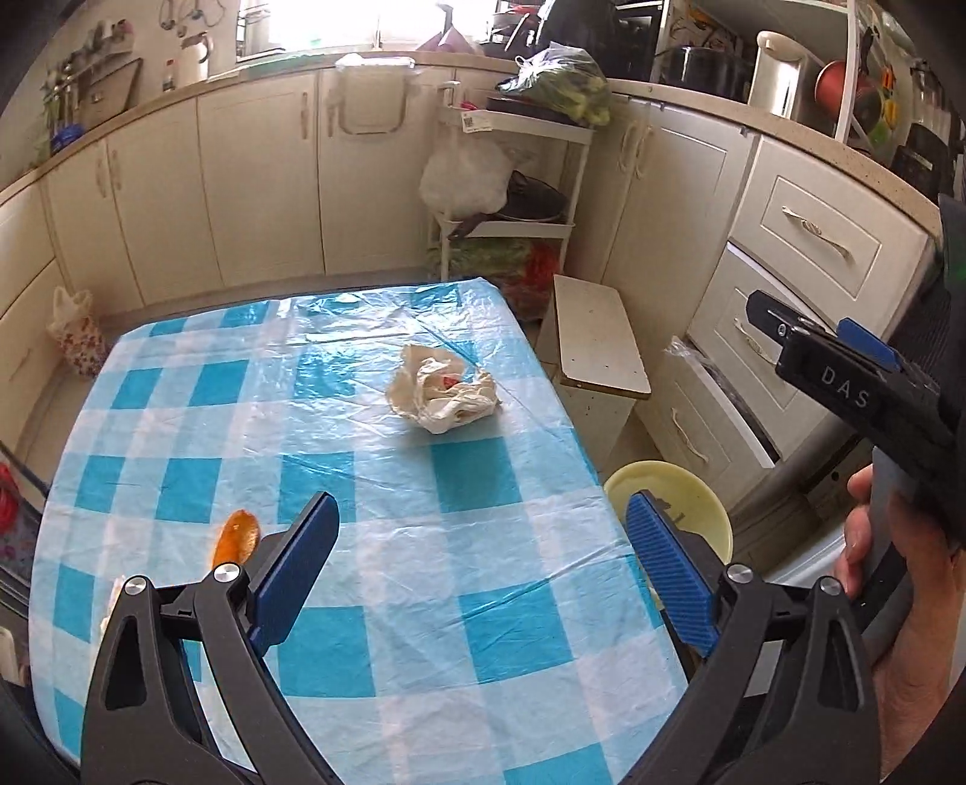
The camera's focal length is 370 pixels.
Do you know how wide the white tissue located at (x=427, y=390) is? In centimeters, please. Round it. Answer: Just about 7 cm.
Depth to the white tissue located at (x=427, y=390), please. In centimeters, please. Round it. Answer: Its depth is about 26 cm.
